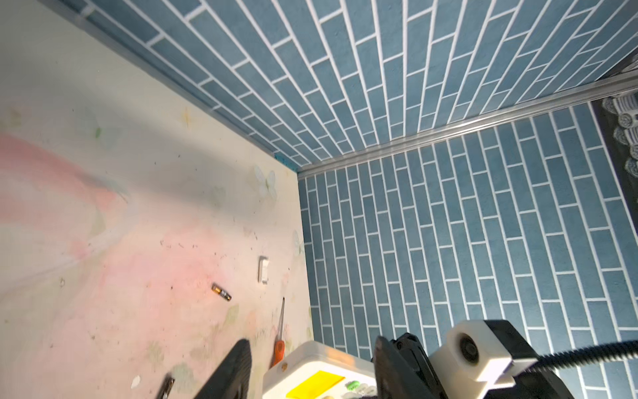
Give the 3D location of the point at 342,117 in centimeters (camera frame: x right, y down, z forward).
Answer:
(8.3, -24.2, 57.8)

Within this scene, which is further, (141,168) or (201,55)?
(201,55)

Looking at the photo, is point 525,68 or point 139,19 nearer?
point 139,19

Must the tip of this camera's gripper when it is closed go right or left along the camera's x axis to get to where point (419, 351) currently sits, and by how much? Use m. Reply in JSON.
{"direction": "right", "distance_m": 0.113}

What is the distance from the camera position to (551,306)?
56.6 cm

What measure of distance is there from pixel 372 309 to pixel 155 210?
665mm

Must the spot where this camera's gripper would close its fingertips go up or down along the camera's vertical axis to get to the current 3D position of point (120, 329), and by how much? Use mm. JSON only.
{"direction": "down", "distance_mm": 71}

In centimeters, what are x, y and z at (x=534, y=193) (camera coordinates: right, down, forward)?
(60.4, -6.2, 60.1)

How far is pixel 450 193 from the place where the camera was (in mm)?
679

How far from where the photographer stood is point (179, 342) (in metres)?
0.326

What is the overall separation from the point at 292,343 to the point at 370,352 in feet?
0.928

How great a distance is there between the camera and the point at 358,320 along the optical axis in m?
0.752

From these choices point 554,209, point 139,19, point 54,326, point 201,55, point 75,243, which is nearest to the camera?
point 54,326

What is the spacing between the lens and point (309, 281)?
2.739 ft

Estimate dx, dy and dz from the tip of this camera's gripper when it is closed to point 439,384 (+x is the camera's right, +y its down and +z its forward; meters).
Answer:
(0.124, 0.096, 0.117)

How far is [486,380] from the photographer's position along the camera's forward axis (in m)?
0.168

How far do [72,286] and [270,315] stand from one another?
373 mm

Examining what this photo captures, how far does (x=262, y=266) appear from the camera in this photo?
1.725 feet

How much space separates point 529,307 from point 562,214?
0.788 ft

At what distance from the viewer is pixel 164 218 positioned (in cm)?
33.4

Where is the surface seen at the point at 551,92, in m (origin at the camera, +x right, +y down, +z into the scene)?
(0.622, -0.304, 0.578)

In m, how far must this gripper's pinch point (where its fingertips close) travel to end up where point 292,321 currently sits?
0.583

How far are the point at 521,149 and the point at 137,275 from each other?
911 millimetres

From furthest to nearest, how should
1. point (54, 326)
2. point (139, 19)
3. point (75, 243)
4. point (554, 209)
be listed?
point (554, 209), point (139, 19), point (75, 243), point (54, 326)

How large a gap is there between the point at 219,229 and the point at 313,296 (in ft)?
1.643

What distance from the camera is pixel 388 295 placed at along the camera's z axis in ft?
2.371
